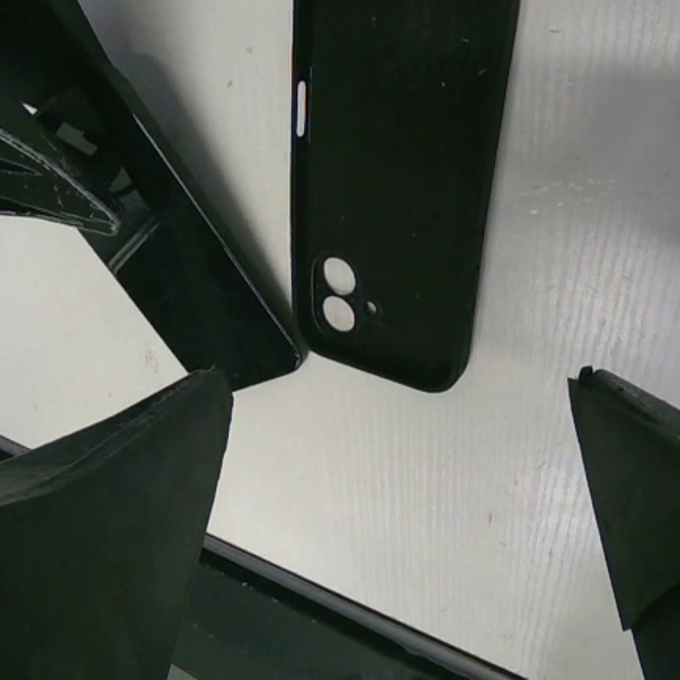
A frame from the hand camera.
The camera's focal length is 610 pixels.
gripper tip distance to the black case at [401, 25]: 11.6 cm
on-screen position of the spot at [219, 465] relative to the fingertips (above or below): below
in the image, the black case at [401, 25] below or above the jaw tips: above
